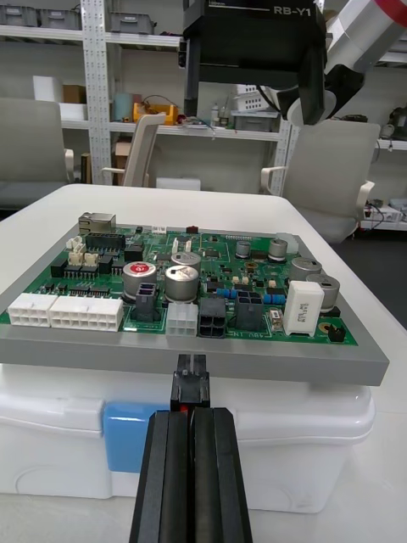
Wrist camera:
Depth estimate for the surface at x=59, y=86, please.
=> Estimated at 2676 millimetres.
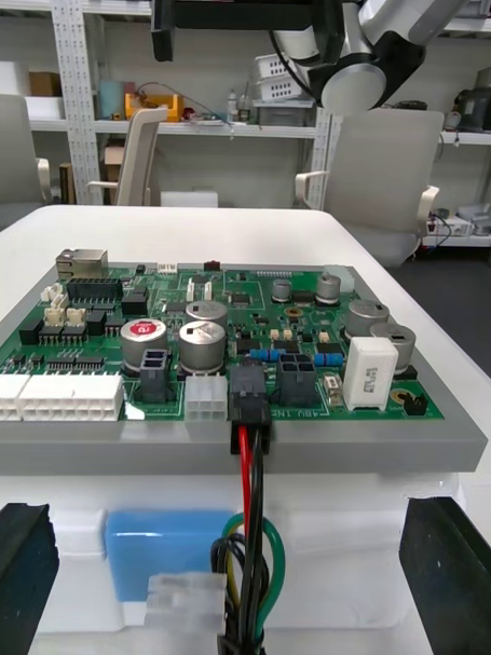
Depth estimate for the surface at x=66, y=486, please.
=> Estimated at 159 millimetres.
